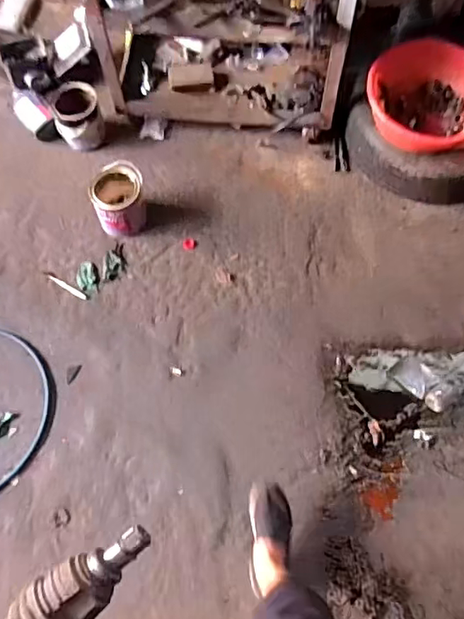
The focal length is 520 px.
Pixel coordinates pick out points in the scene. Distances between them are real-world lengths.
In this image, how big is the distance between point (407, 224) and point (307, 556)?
1078 mm

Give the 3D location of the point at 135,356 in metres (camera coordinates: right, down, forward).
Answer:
(-0.303, 0.153, 1.609)

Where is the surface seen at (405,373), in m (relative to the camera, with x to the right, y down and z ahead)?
(0.511, 0.197, 1.562)

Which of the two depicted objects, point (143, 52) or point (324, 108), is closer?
point (324, 108)

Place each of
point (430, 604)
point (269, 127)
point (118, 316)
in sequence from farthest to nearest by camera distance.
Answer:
point (269, 127), point (118, 316), point (430, 604)

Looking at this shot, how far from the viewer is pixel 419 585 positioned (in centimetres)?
130.8

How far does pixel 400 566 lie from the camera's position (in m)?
1.33

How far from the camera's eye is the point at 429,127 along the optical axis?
170.6cm

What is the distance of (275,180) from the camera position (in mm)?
1882

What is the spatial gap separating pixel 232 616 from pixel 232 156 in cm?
149.8

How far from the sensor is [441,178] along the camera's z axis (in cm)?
171.2

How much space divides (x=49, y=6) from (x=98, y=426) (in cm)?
172.5

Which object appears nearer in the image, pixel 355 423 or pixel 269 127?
pixel 355 423

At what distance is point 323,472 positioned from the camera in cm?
143.0

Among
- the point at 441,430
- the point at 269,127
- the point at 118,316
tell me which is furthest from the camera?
the point at 269,127

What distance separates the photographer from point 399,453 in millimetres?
1466

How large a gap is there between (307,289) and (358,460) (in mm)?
545

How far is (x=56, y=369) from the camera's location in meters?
1.57

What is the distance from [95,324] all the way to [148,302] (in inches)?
7.16

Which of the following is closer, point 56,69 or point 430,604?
point 430,604

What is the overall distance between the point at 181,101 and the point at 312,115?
0.47m

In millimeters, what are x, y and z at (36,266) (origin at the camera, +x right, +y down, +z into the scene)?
(-650, -134, 1730)

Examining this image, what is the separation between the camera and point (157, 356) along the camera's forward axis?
1607 mm
